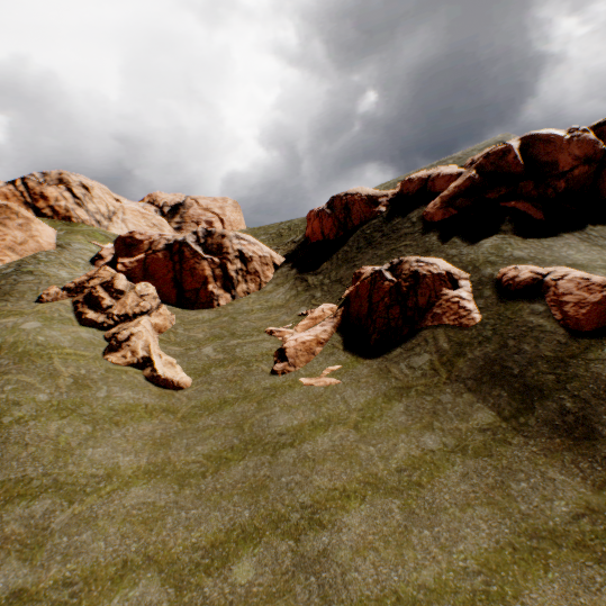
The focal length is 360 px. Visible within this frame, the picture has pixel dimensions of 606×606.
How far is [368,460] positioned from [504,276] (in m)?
10.1

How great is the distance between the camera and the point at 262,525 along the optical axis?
9627mm

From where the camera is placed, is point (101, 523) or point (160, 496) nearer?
point (101, 523)

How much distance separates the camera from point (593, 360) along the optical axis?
11169mm

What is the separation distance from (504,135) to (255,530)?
29452 mm

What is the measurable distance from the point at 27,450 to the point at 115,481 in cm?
349

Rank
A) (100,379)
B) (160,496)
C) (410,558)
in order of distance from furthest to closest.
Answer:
(100,379) → (160,496) → (410,558)

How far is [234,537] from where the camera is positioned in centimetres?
946

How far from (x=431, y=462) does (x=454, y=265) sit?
422 inches

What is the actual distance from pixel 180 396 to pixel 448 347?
11600mm

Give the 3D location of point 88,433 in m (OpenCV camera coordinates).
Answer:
(-7.81, 4.78, 13.20)

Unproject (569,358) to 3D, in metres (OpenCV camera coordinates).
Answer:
(8.88, 1.85, 11.61)

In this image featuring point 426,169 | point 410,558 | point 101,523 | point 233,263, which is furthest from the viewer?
point 426,169

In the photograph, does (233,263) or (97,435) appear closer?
(97,435)

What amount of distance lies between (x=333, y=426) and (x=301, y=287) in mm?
13981

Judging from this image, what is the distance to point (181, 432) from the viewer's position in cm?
1362

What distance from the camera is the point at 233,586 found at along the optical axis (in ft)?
27.3

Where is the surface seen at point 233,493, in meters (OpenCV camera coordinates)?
(-2.11, 5.81, 10.81)

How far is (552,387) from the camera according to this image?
11077mm

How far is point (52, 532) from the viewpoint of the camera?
32.3 ft

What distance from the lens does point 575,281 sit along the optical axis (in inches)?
526

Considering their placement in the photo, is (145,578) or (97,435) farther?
(97,435)

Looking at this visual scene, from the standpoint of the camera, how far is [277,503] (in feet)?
33.4
